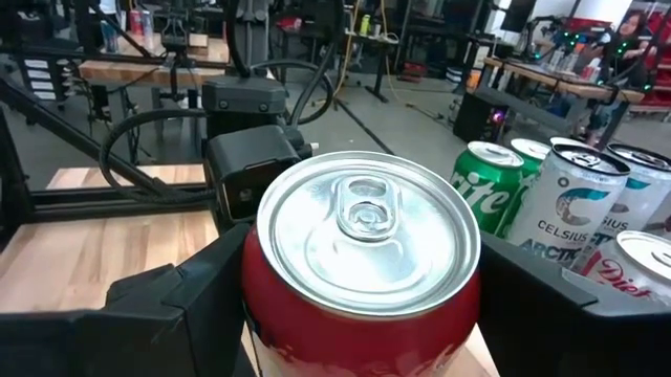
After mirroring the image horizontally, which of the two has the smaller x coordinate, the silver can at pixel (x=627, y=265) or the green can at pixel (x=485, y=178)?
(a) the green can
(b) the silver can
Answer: b
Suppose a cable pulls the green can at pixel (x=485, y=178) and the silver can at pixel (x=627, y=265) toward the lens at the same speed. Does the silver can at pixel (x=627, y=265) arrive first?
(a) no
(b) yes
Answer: b
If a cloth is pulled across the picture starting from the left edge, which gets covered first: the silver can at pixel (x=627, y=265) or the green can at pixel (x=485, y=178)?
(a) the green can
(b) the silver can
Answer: a
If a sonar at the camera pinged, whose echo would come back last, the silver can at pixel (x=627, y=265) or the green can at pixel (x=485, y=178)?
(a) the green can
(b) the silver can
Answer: a
